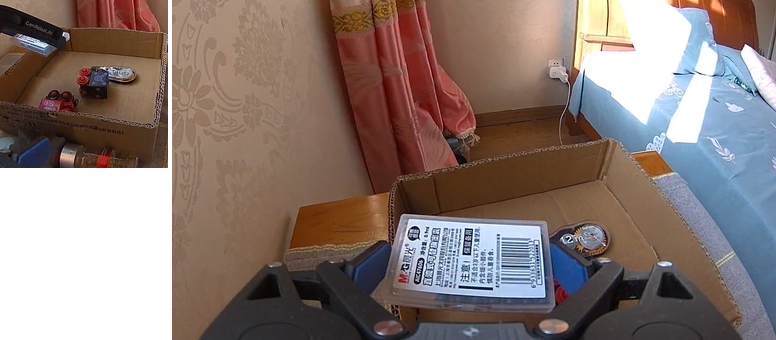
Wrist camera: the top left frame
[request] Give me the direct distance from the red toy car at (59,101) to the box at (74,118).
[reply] Roughly 7.6 cm.
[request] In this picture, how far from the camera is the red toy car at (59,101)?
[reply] Roughly 30.2 cm.
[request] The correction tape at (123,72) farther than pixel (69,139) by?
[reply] Roughly 9.8 cm.
